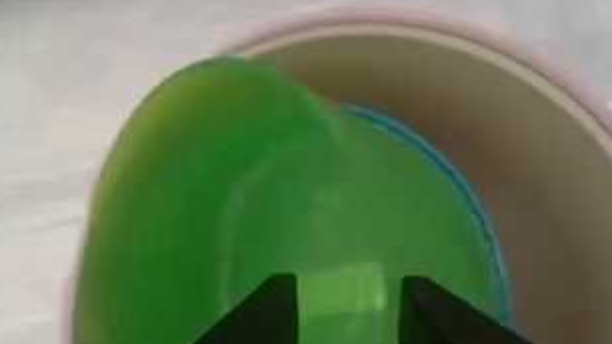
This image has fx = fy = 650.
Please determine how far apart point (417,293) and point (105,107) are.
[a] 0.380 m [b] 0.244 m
b
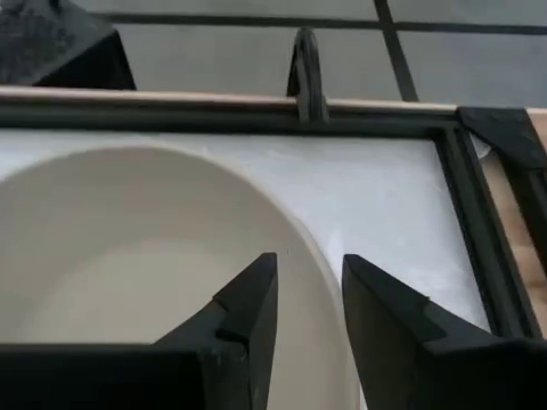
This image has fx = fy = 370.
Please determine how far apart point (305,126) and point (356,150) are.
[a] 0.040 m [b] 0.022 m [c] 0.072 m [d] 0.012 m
a
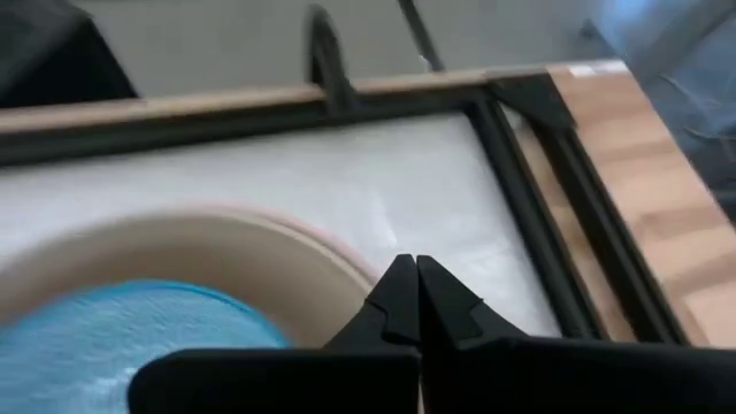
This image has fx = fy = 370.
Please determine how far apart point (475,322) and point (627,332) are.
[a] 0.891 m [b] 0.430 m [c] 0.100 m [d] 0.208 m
d
